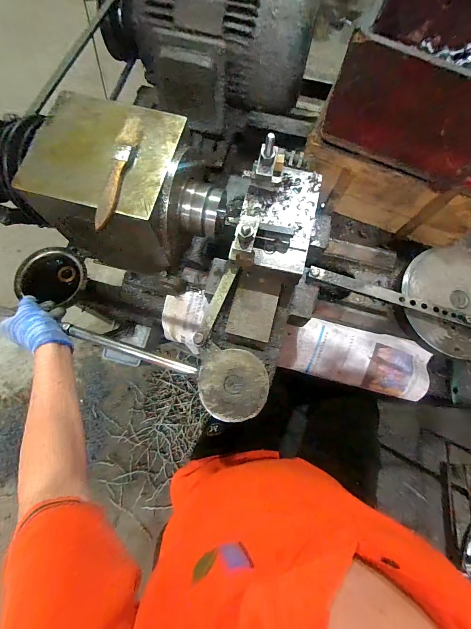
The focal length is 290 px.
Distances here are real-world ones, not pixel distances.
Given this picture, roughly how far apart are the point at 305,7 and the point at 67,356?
0.655 meters

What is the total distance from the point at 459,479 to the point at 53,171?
91.9 cm

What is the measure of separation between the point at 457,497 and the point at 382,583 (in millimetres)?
589

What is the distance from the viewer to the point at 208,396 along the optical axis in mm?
410

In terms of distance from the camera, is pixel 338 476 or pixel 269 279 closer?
pixel 269 279

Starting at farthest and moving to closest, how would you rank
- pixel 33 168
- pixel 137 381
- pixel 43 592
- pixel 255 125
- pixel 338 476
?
1. pixel 137 381
2. pixel 255 125
3. pixel 338 476
4. pixel 33 168
5. pixel 43 592

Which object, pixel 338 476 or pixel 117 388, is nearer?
pixel 338 476

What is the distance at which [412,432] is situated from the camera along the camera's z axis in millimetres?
1211

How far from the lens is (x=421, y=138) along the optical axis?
1.510 ft

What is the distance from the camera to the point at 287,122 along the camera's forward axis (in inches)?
29.50

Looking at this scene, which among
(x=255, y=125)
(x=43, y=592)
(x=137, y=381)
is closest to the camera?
(x=43, y=592)

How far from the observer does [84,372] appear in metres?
1.335

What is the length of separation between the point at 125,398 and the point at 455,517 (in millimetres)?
1157

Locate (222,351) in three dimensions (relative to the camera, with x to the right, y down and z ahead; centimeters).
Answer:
(-2.0, 5.5, 42.7)

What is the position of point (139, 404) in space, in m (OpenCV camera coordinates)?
(-0.410, 0.388, 1.242)

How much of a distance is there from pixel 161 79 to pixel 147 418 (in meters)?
1.145

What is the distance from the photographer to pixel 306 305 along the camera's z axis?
47.5cm

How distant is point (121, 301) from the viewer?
2.066ft

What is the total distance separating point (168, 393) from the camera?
123.6cm

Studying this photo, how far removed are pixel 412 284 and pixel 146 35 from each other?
0.604 m

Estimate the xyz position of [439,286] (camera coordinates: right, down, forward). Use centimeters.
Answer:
(33.8, -4.7, 48.0)

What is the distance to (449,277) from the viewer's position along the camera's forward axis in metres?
0.478
